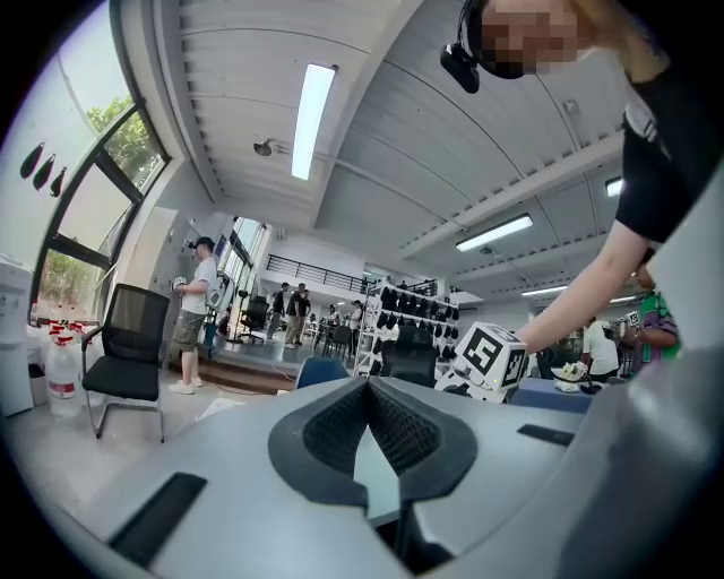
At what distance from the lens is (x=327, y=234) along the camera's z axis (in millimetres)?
3252

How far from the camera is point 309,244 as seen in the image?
4.95m

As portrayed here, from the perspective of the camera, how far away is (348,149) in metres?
1.67

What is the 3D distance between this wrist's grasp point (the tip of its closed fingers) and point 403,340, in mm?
1326

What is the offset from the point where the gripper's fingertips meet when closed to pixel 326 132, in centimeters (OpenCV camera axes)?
(-43.4, -178.4, 134.9)

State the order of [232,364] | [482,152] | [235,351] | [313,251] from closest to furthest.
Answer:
[482,152] → [232,364] → [235,351] → [313,251]

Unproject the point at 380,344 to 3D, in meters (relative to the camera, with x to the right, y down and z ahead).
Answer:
(0.258, 0.907, 2.766)

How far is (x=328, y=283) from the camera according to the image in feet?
16.43

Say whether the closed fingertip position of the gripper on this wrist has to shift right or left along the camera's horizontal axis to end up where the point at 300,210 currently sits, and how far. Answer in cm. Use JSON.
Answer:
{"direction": "left", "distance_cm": 123.9}

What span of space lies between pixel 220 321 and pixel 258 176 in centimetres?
351.6

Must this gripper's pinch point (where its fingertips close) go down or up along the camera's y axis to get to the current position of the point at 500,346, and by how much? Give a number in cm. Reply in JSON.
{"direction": "down", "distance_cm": 3.0}

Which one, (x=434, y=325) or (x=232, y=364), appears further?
(x=434, y=325)

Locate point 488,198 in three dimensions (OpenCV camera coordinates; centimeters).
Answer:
(168.7, -126.2, 188.4)

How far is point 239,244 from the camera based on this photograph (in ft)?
14.81

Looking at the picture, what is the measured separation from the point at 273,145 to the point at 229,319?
412.7 cm

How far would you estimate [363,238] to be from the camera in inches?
138.56

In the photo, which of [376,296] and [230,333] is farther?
[230,333]

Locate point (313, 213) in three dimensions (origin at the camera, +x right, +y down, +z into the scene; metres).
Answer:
(-0.859, -1.293, 2.659)

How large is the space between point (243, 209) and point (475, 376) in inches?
155.37

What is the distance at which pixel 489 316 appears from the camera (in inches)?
197.08

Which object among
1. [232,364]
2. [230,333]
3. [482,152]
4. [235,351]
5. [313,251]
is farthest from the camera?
[313,251]

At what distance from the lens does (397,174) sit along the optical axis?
1.94 meters

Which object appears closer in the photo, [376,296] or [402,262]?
[376,296]

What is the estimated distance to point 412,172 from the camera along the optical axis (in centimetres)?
185.4

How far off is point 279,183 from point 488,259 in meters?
4.34

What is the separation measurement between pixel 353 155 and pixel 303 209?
62.41 inches

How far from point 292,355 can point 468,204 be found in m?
4.30
